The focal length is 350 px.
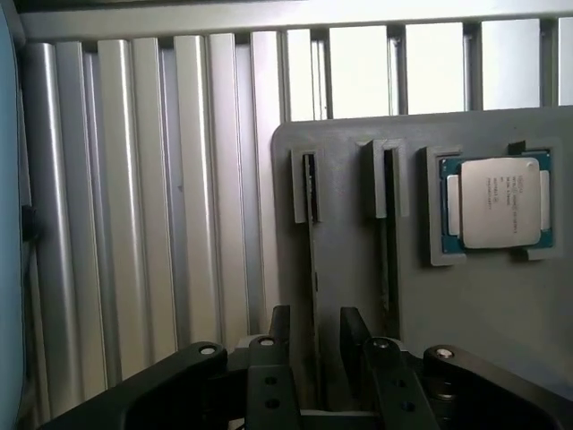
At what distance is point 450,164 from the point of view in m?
0.17

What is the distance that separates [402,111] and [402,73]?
20 millimetres

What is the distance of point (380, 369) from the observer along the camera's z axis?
0.299 feet

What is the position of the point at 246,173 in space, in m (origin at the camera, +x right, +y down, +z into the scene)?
(-0.021, -0.024, 0.189)

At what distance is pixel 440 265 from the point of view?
0.560 ft

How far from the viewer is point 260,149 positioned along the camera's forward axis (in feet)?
0.61

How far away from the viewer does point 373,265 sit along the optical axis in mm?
181

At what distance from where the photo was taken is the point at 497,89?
18.4 centimetres

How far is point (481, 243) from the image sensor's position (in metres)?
0.17

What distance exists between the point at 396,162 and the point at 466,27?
0.322ft

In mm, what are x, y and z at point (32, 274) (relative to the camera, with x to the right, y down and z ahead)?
(-139, 30, 191)

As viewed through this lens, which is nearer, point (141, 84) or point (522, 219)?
point (522, 219)

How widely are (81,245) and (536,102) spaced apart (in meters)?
0.26

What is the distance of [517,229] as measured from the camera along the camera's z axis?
16.6cm

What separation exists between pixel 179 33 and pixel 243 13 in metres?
0.04

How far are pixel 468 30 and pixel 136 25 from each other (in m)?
0.18

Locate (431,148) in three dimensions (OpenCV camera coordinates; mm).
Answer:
(70, -34, 168)

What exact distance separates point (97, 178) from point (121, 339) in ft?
0.29

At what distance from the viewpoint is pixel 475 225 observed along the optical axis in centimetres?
16.6
